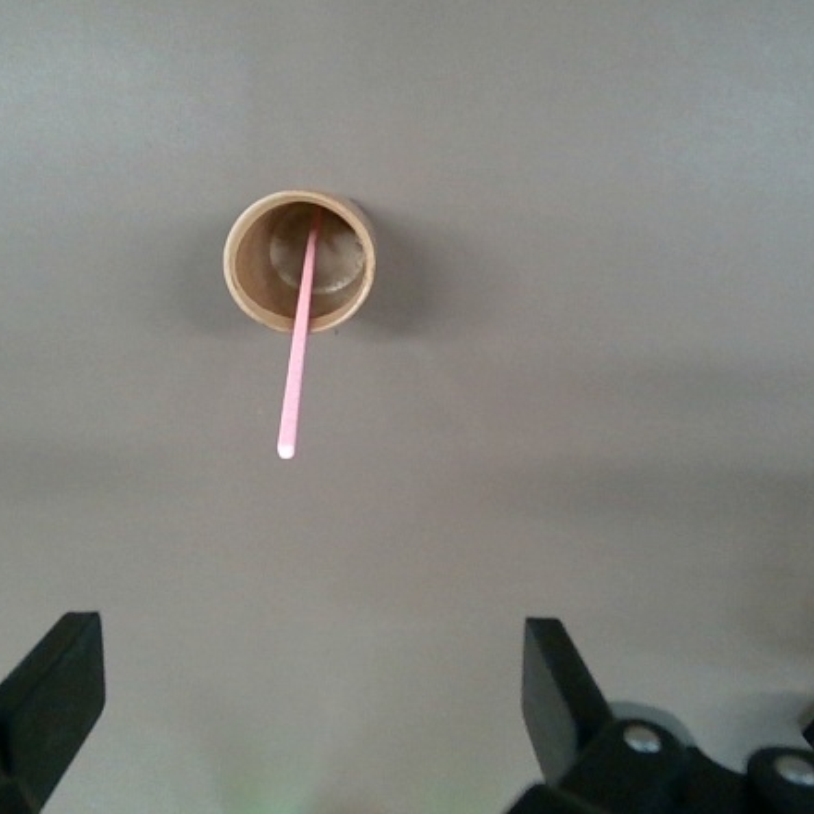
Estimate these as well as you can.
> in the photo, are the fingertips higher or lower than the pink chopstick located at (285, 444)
Lower.
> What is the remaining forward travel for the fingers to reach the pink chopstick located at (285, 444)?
About 18.5 cm.
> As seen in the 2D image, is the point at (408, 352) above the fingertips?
Yes.
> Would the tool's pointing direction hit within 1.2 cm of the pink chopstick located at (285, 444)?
No.
